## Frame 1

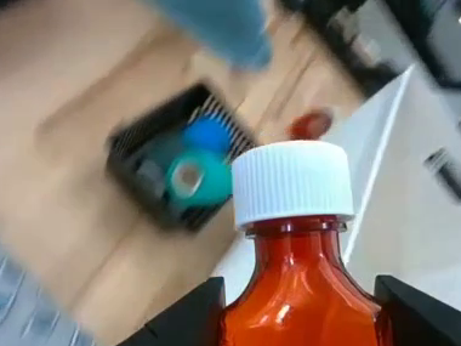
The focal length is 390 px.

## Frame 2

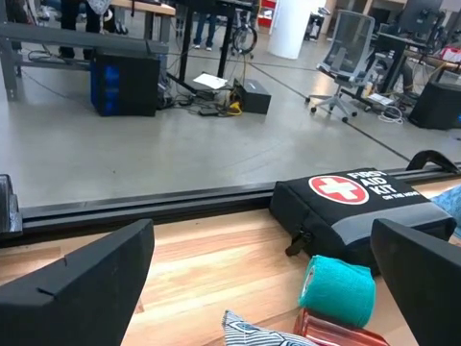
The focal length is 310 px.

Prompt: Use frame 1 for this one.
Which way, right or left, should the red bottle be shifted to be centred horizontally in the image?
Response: left

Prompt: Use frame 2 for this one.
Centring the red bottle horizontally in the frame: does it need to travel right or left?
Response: left

